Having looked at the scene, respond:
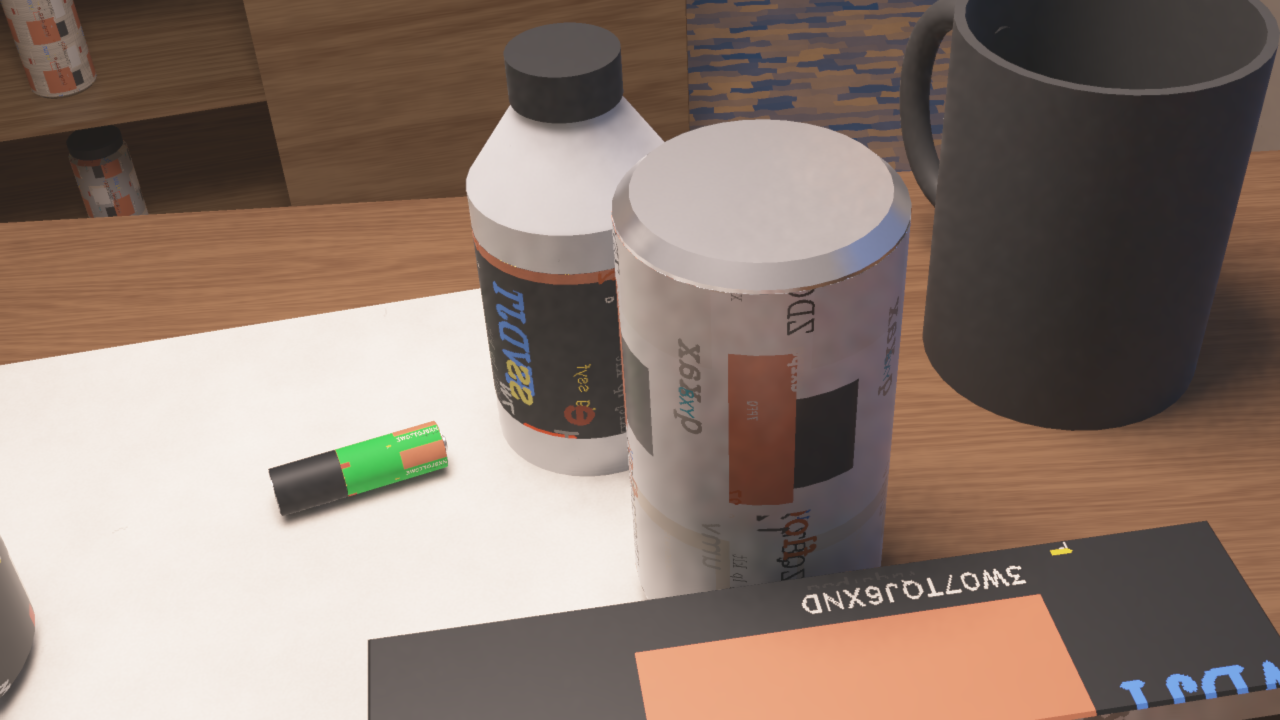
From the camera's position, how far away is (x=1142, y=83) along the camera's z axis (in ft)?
1.453

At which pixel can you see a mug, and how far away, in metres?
(1081, 194), 0.383 metres

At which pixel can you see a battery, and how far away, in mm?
(358, 467), 415 mm

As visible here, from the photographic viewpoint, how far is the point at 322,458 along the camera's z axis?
415mm

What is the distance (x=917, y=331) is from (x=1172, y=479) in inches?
3.76

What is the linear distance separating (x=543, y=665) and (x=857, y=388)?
0.304 ft

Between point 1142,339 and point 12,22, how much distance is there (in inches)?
51.80

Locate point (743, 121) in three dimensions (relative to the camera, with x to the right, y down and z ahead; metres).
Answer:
(0.024, -0.056, 0.339)

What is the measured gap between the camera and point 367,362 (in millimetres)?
471

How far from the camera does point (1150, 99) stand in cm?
36.2

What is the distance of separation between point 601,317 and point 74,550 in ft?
0.543

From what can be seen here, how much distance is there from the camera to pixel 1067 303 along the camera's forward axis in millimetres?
405

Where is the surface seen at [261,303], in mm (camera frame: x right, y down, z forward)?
(-131, -20, 502)

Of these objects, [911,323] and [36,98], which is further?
[36,98]

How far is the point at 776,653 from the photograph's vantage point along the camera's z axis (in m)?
0.320

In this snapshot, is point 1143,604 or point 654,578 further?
point 654,578

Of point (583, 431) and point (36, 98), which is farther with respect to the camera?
point (36, 98)

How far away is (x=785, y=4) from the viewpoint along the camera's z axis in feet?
6.790

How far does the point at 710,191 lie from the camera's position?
1.039ft
